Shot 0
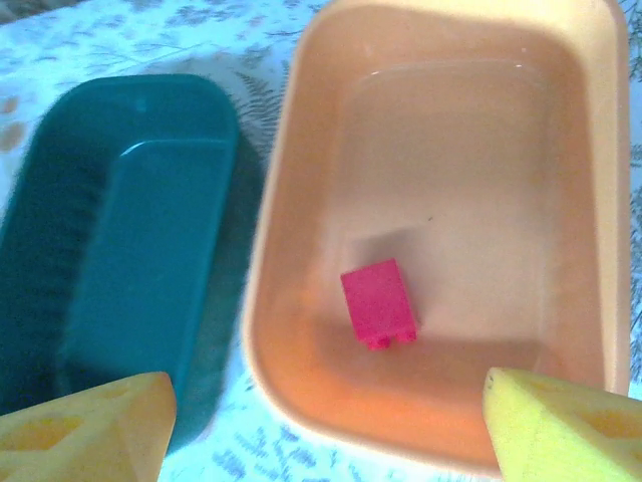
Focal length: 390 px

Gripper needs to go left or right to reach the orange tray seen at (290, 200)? My answer: left.
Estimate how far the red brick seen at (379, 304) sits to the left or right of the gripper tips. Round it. Best guess: 1 inch to the right.
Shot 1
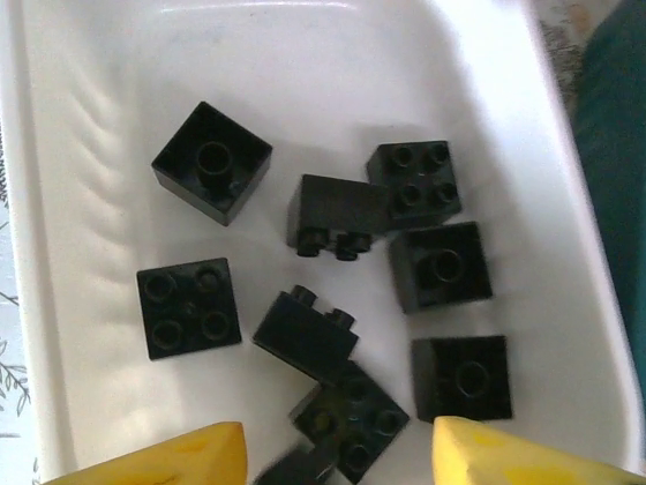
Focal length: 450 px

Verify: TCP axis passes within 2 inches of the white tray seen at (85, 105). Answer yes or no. No
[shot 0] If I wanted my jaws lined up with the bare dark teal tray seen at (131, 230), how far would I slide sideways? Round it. Roughly 6 inches to the left for the bare dark teal tray seen at (131, 230).
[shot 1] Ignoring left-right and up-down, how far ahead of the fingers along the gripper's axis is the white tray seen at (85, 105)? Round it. About 4 inches.
